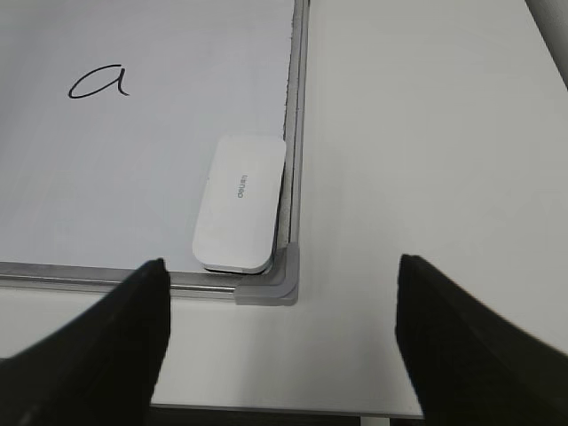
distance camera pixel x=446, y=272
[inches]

Somewhere near 13 inches.

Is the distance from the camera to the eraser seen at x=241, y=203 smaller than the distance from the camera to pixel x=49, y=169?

Yes

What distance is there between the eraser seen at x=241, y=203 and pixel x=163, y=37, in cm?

28 centimetres

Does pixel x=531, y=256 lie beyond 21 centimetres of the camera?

Yes

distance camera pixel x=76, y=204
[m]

Looks like 0.37 metres.

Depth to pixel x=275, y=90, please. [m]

0.45 metres from the camera.

